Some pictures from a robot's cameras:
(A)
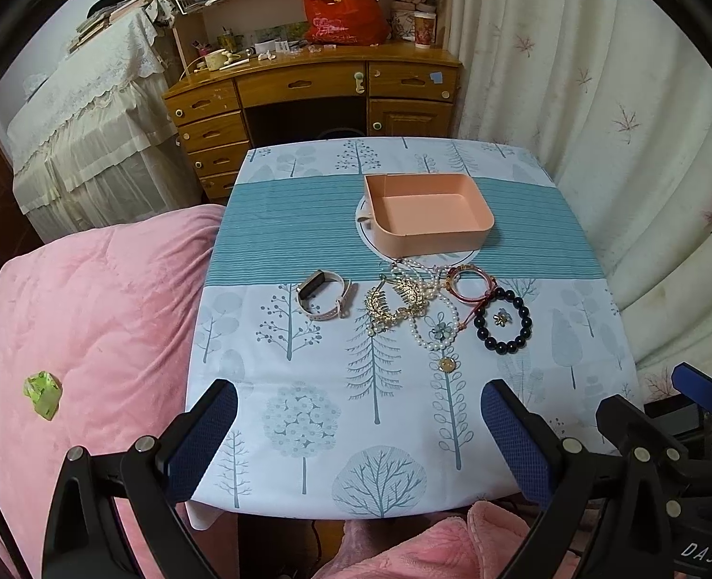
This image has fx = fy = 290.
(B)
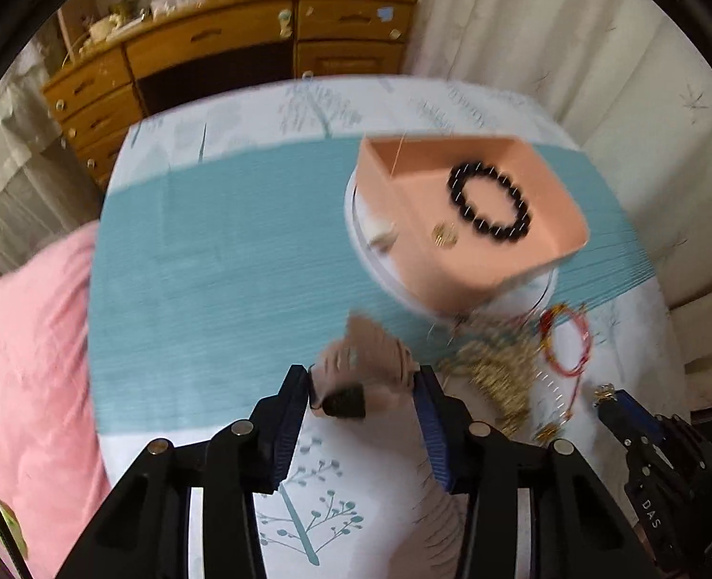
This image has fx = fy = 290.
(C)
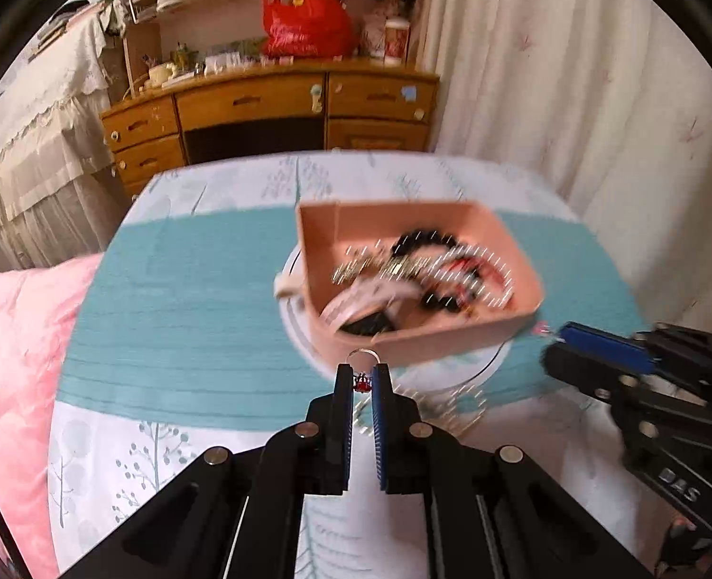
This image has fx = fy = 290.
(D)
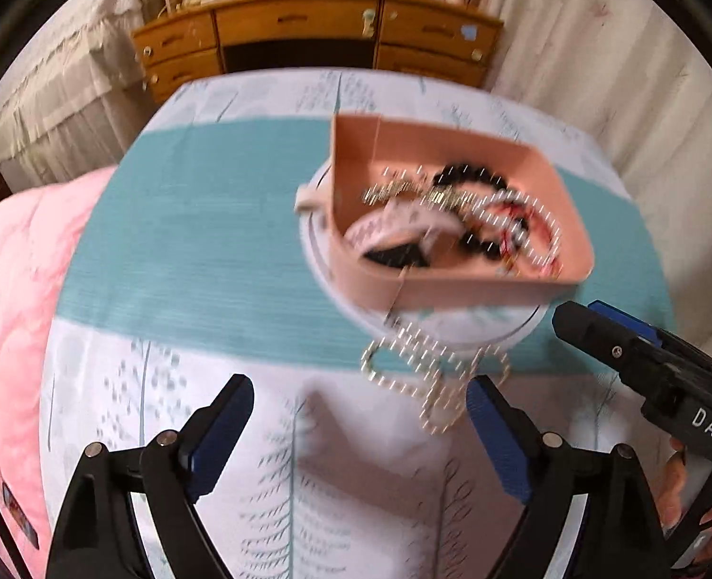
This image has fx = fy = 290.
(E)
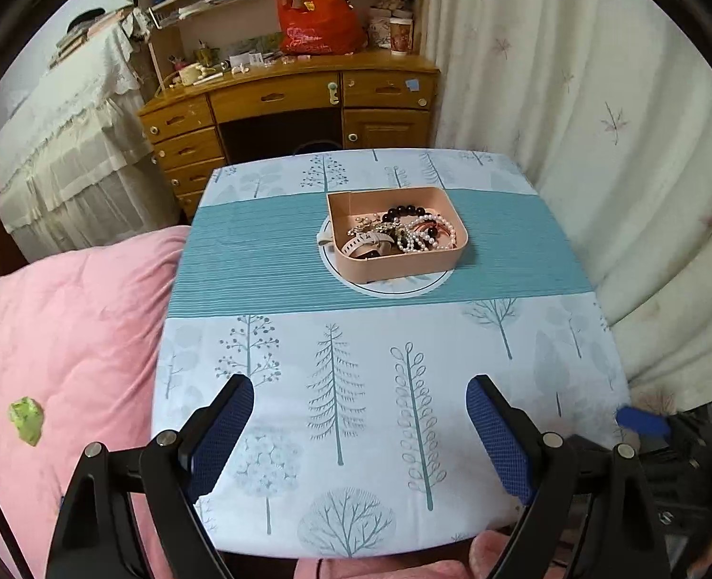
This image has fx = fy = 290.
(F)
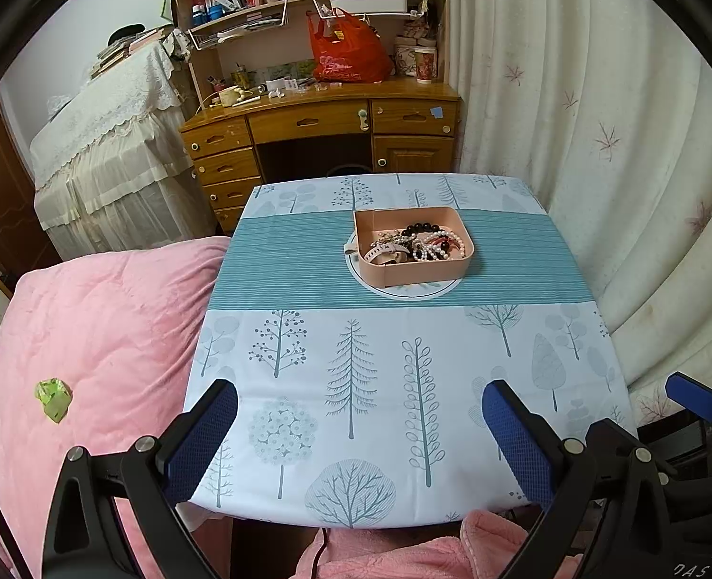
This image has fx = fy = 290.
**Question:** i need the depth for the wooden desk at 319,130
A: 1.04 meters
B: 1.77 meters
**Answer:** A

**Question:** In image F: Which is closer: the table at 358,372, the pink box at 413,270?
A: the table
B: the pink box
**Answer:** A

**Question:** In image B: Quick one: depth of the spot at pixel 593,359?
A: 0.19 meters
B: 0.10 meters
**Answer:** A

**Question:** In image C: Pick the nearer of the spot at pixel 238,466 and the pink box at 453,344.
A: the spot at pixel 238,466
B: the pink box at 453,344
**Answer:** A

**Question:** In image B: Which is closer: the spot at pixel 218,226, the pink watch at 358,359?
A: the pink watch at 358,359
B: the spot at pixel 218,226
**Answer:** A

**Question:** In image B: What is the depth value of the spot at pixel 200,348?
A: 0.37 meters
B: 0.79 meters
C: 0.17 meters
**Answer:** C

